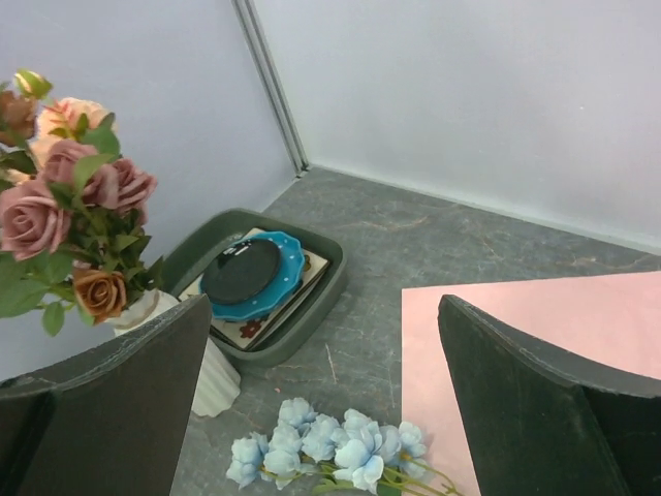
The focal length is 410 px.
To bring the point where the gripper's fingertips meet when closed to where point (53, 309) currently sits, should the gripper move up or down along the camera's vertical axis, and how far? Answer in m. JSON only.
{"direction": "down", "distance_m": 0.037}

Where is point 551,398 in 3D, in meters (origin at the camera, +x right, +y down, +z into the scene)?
(0.042, 0.028, 0.075)

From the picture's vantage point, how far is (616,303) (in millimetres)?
542

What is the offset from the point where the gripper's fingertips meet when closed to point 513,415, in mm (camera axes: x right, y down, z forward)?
(43, 17, -59)

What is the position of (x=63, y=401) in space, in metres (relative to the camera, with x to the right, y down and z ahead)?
(-0.045, 0.026, 0.067)

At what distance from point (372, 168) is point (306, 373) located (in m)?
0.48

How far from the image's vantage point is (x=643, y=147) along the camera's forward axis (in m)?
0.52

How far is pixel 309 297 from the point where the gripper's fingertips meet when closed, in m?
0.52

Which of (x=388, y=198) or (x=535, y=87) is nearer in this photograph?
(x=535, y=87)

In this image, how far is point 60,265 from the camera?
1.103 feet

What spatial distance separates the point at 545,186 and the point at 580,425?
676 mm

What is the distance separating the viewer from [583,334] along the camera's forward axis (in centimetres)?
52.4

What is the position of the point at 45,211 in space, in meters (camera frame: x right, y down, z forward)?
(-0.182, -0.024, 0.258)

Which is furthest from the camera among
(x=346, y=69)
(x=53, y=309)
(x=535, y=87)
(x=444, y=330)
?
(x=346, y=69)

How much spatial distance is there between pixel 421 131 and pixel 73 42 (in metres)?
0.58

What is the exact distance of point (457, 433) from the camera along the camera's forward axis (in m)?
0.48

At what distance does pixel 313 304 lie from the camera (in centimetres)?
60.3

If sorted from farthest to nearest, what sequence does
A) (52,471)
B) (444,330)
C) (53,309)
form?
(53,309) > (444,330) > (52,471)

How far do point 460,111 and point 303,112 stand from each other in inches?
14.99

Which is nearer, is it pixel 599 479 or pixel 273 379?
pixel 599 479

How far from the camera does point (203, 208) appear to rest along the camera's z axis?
872mm

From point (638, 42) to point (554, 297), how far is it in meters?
0.33

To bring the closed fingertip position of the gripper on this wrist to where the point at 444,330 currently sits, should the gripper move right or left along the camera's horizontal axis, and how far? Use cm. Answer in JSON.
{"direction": "right", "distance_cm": 4.2}

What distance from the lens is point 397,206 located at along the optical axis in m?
0.80

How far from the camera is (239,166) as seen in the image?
2.989 ft

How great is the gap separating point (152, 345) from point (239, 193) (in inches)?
33.87

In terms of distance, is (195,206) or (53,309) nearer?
(53,309)
